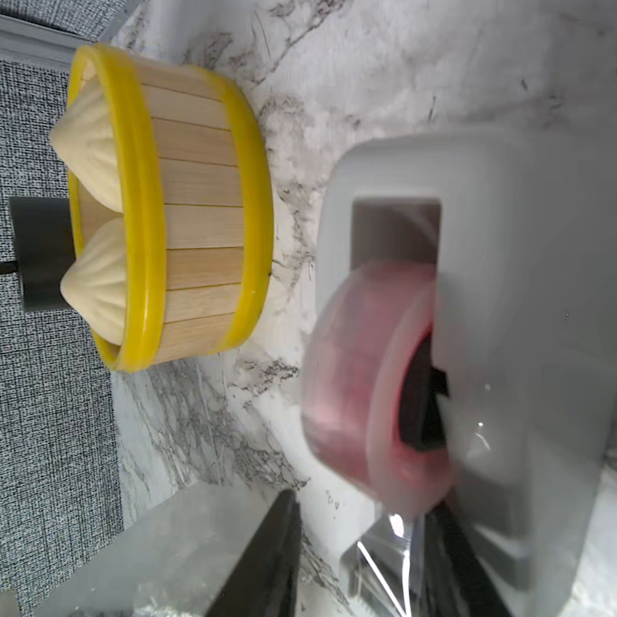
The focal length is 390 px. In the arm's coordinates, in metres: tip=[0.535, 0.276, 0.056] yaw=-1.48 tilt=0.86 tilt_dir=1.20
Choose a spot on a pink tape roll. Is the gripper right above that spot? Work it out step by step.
Pink tape roll: pixel (360, 378)
Where the gripper would land: (454, 460)
Gap right in the image: about 0.018 m (measured in the arm's xy plane; from this camera angle, the point appears left of the landing spot)
Gap up in the image: about 0.042 m
Image right, in the arm's axes = (cos(yaw), sin(yaw)) = (cos(-1.48), sin(-1.48)) = (0.091, -0.996)
Image up, in the arm's axes = (-sin(yaw), cos(yaw)) = (0.996, 0.091)
Move = gap right * image right + gap up * image up = 0.018 * (0.091, -0.996) + 0.042 * (0.996, 0.091) = (0.043, -0.014) m
Goal = tip + move = (0.535, 0.276) + (0.043, -0.014) = (0.578, 0.262) m
Distance to move = sqrt(0.043^2 + (-0.014)^2) = 0.045 m
Lined up (within 0.02 m)? 0.045 >= 0.02, so no
